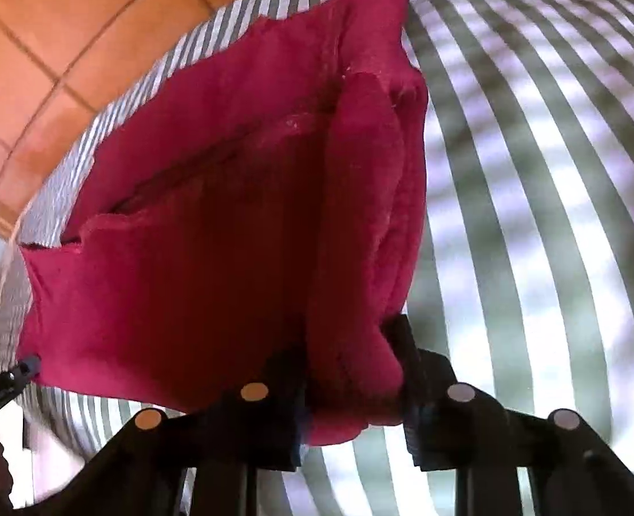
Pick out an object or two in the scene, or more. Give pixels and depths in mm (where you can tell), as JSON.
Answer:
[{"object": "garment", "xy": [240, 224]}, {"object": "checked cover", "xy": [610, 144], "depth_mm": 131}]

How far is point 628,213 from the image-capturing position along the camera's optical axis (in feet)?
0.383

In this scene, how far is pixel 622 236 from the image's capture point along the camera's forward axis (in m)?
0.116

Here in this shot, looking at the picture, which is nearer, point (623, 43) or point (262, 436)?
point (262, 436)

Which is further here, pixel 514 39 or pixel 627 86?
pixel 514 39

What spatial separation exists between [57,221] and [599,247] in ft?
2.413

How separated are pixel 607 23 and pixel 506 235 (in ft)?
0.680

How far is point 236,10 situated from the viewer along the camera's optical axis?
439mm

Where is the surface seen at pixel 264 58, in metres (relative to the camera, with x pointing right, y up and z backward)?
(-0.046, 0.159, -0.252)

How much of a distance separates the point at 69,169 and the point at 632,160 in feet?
2.808

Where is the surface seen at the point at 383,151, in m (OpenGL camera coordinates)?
(0.026, 0.042, -0.134)

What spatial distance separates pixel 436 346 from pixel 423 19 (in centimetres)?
25.5

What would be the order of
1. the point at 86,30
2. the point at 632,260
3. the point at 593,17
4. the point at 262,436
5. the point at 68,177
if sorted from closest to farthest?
the point at 262,436, the point at 632,260, the point at 593,17, the point at 86,30, the point at 68,177

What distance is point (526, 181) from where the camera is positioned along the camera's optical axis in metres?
0.149

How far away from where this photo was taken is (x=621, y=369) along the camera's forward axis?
0.329 feet

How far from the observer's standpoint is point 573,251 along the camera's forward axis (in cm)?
12.6

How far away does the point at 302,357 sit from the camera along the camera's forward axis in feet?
0.335

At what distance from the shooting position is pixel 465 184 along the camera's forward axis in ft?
0.544
